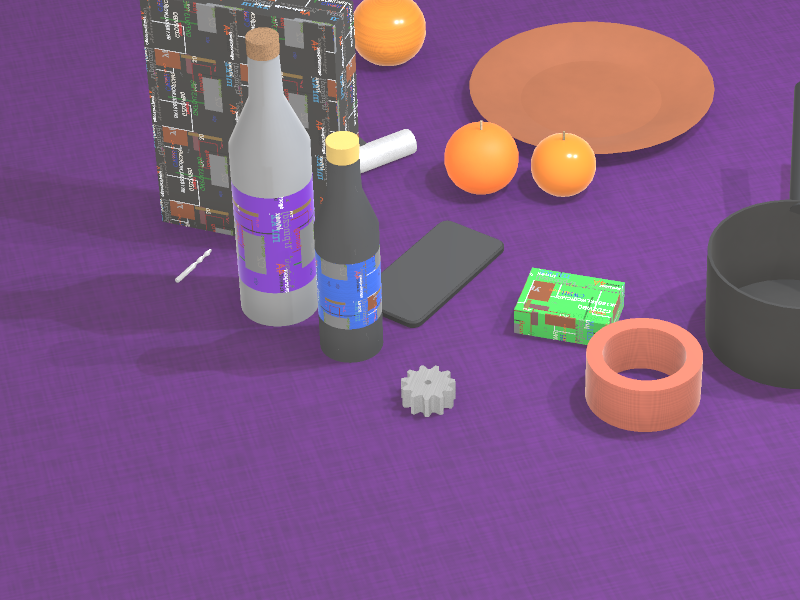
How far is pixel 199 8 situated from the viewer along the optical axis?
2.306 meters

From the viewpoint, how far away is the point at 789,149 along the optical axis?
2.560 m

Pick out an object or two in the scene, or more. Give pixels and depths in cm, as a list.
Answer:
- bottle (347, 259): 222.4 cm
- box (567, 306): 230.9 cm

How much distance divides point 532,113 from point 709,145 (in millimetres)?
193

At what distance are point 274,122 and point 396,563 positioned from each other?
0.424 m

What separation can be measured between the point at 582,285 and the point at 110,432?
47.0cm

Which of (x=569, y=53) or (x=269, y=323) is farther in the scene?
(x=569, y=53)

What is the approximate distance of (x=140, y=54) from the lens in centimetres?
274.0

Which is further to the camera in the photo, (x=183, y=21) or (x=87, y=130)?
(x=87, y=130)

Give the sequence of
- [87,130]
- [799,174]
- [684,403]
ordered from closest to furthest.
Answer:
[684,403], [799,174], [87,130]

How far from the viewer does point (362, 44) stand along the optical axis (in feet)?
8.768

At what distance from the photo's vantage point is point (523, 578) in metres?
2.064

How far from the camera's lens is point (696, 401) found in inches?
87.51

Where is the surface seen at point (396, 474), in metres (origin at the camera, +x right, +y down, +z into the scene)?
(-0.003, 0.155, 2.172)

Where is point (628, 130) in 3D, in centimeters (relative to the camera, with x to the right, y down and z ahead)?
(24.2, -17.9, 258.8)

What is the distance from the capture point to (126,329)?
2.346 m

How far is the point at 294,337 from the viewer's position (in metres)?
2.330

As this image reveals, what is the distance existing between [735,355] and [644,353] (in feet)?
0.274
